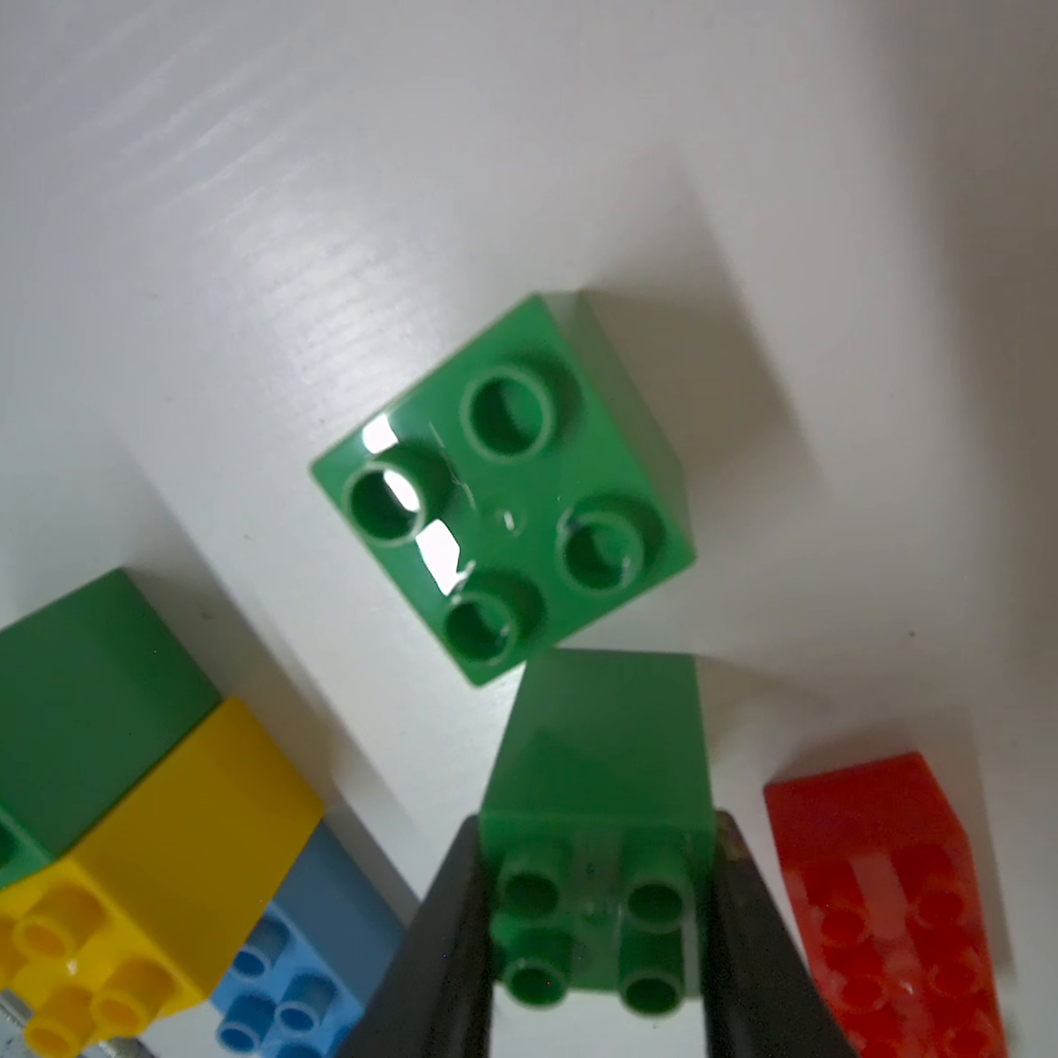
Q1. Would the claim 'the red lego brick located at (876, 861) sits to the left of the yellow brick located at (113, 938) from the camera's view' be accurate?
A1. no

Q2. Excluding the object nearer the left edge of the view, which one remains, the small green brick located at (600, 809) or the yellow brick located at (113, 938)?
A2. the small green brick

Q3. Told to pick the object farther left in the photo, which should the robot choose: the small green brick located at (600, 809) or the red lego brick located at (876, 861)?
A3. the small green brick

